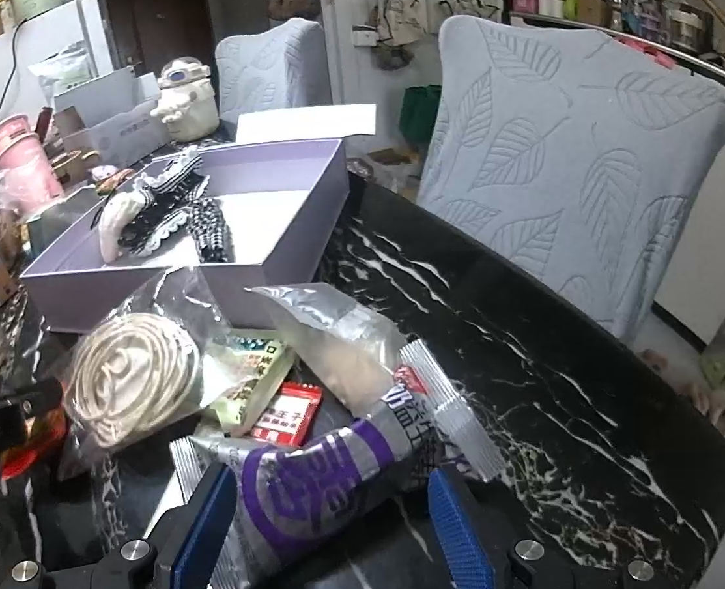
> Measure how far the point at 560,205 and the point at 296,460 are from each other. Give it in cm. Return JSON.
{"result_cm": 46.9}
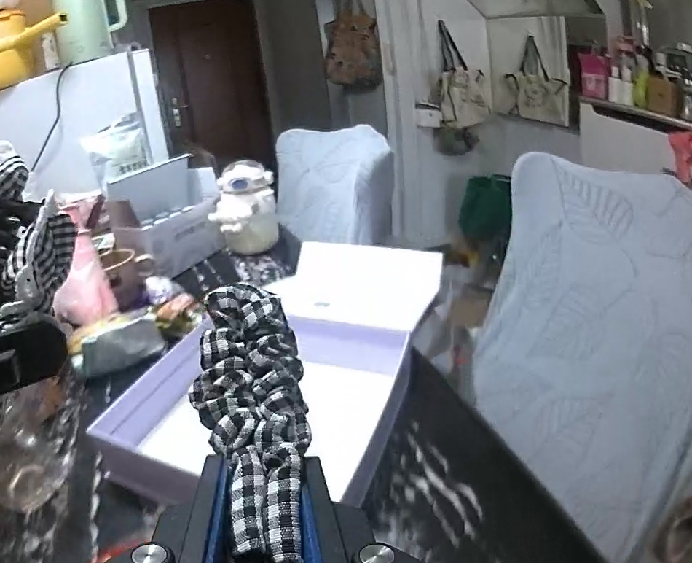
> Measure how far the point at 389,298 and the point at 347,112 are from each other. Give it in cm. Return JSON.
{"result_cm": 236.8}
